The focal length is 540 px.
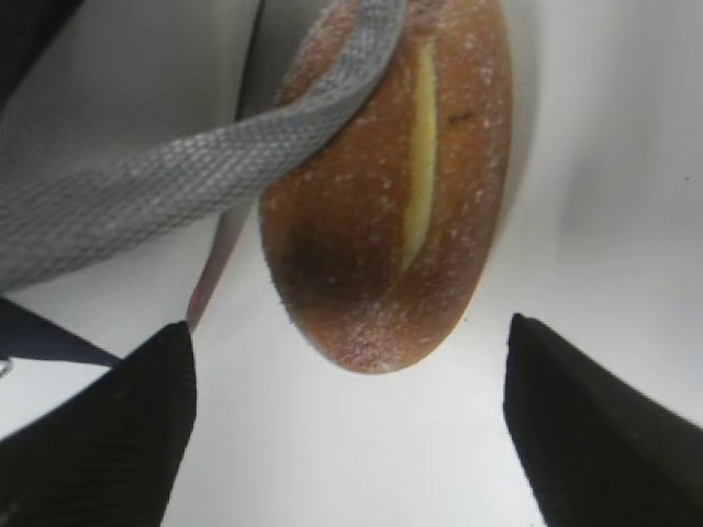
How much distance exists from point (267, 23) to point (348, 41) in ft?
0.289

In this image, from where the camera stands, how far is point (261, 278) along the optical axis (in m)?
0.216

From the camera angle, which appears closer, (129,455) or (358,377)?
(129,455)

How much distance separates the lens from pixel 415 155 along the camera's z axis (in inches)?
4.81

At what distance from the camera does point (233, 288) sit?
22.3cm

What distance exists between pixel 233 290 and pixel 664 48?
6.72 inches

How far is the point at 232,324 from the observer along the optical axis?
22.4 centimetres

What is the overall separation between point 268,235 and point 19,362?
0.223m

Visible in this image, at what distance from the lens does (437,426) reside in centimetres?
18.6

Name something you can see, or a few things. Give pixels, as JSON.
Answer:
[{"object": "grey strap", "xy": [166, 177]}]

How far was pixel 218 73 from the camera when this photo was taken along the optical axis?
7.59 inches

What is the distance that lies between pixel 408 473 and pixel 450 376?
0.040 meters

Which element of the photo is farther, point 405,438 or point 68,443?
point 405,438

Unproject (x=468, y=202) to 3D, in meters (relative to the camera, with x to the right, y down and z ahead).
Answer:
(0.027, -0.009, 0.126)

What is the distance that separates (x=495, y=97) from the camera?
126 millimetres

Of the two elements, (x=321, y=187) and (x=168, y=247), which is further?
(x=168, y=247)

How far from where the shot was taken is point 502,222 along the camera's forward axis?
17.3 centimetres

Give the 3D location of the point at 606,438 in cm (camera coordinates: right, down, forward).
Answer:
(3.6, 2.8, 7.8)
